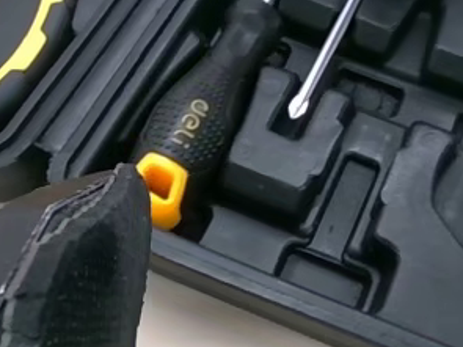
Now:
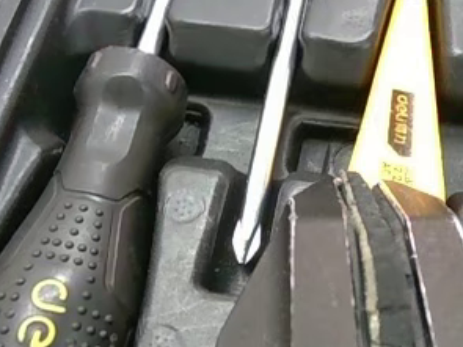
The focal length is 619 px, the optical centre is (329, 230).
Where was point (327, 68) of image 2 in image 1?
[365, 38]
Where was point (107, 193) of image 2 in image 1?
[232, 71]
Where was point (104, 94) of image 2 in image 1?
[241, 20]
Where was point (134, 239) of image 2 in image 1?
[241, 96]
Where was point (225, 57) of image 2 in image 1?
[308, 18]
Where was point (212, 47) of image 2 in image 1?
[303, 11]
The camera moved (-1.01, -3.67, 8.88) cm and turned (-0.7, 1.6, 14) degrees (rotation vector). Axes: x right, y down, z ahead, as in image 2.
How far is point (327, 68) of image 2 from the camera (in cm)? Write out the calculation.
Match in image 1: (365, 38)
Lens distortion: small
With the camera's turn undone = (365, 38) rotated by (0.7, -1.6, -14) degrees = (299, 29)
Disparity in y = 29 - 68 = -39 px
Pixels from centre = 29 - 230 = -201 px
Depth = (focal length * move down - pixels from centre * move ahead) / disparity = (619 * (-3.67) - (-201) * 8.88) / (-39) = (-2271.73 - (-1784.88)) / (-39) = -486.85 / (-39) = 12.5 cm
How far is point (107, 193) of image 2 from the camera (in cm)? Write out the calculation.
Match in image 1: (232, 71)
Lens distortion: small
With the camera's turn undone = (232, 71) rotated by (0.7, -1.6, -14) degrees = (177, 93)
Disparity in y = 93 - 193 = -100 px
Pixels from centre = 93 - 230 = -137 px
Depth = (focal length * move down - pixels from centre * move ahead) / disparity = (619 * (-3.67) - (-137) * 8.88) / (-100) = (-2271.73 - (-1216.56)) / (-100) = -1055.17 / (-100) = 10.6 cm
